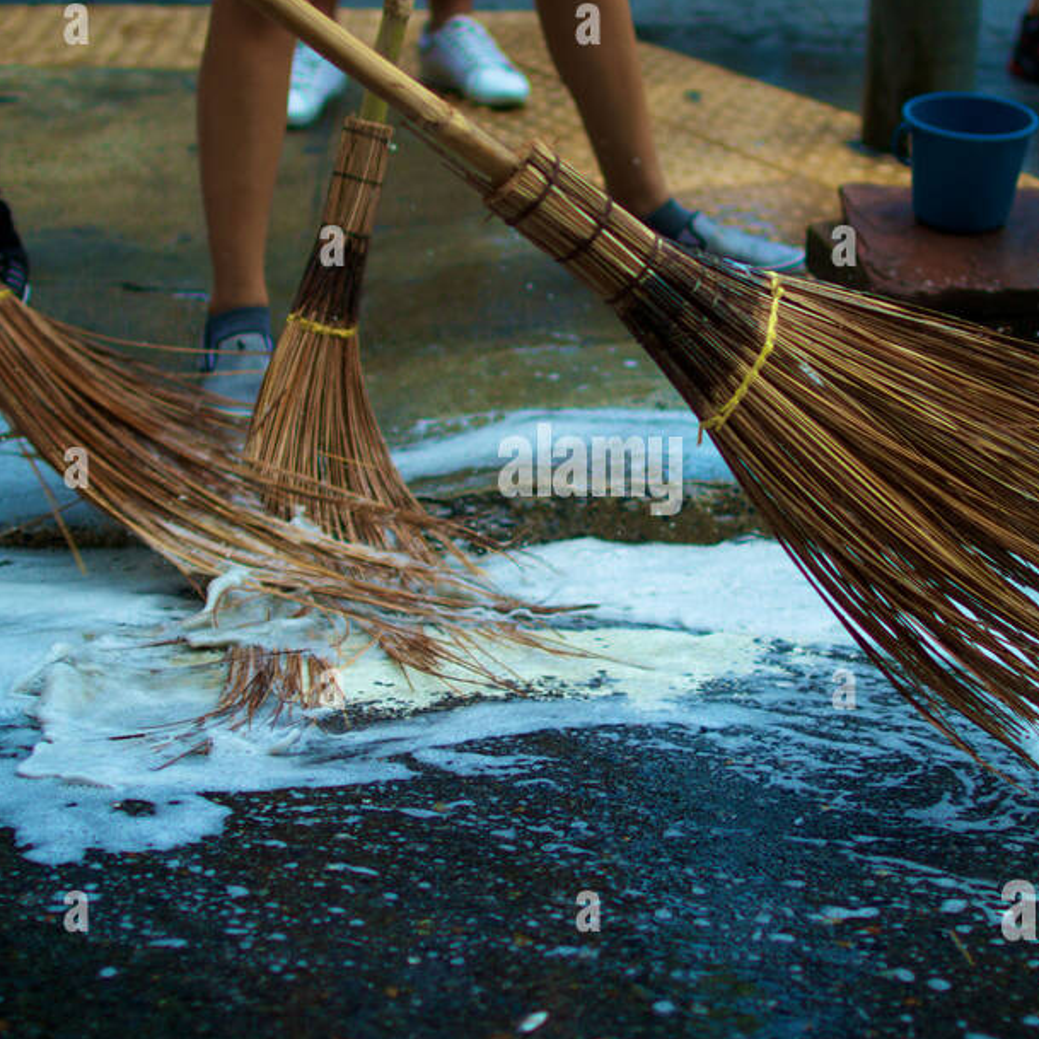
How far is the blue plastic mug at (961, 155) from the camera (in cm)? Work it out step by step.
Opposite edges: (969, 92), (969, 235)
True span: about 22.9 cm
Span in the image = 235 - 92 = 143 px
Focal length: about 1730 px
Depth = focal length * true span / span in the image = 1730 * 22.9 / 143 = 277.0 cm
